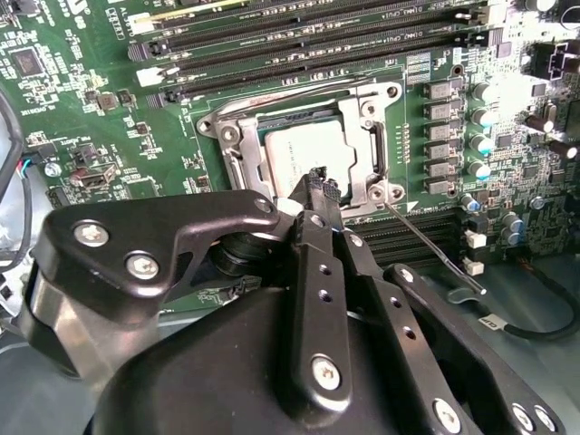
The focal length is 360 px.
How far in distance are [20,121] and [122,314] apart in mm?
164

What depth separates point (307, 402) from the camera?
6.1 cm

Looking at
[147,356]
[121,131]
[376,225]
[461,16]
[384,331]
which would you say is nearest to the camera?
[147,356]

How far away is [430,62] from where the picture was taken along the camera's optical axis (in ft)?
0.555

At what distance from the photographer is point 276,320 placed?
8.2 centimetres

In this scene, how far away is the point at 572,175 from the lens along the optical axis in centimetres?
19.9

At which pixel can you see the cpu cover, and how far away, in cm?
(362, 101), 17.2 cm

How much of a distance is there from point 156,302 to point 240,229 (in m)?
0.038

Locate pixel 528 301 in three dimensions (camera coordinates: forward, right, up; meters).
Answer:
(0.199, 0.135, -0.048)

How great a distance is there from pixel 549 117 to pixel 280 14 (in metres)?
0.143

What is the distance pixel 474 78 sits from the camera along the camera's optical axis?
0.568ft

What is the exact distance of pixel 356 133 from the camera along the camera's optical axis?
17.7cm

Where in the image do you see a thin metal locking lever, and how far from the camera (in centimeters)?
(427,244), 20.6 centimeters

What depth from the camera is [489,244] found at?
8.66 inches

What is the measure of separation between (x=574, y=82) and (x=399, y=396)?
0.609ft

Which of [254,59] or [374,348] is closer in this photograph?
[374,348]

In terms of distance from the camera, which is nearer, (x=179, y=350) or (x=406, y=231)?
(x=179, y=350)

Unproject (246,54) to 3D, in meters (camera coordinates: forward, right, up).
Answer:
(0.164, -0.019, 0.074)

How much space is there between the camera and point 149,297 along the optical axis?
0.069 metres
